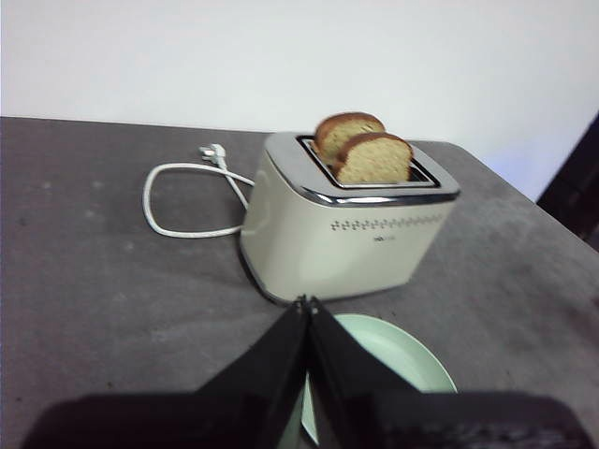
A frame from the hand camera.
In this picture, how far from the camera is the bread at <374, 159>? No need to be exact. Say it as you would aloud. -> forty-nine centimetres
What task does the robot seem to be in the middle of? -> Toasting or serving bread
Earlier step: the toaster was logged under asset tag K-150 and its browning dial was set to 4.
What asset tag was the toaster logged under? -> The toaster was logged under asset tag K-150.
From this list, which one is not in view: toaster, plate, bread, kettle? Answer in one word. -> Kettle
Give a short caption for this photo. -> Bread slices in a cream toaster
